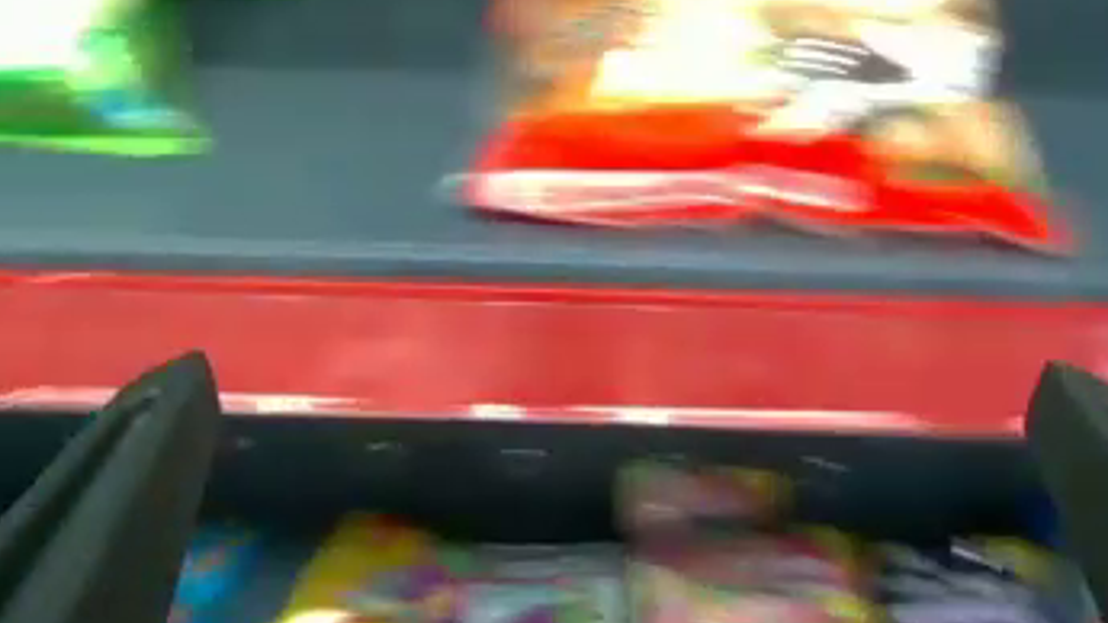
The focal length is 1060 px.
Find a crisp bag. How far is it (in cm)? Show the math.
Location: (749, 24)
Opposite edges: (509, 48), (997, 48)
Size in pixels = 997 - 509 = 488 px
Physical size ≈ 15.0 cm
Depth = focal length · physical size / size in pixels = 1060 · 15.0 / 488 = 32.6 cm
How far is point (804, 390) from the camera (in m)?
0.309
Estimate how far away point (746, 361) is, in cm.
30.7
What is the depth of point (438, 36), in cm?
43.2
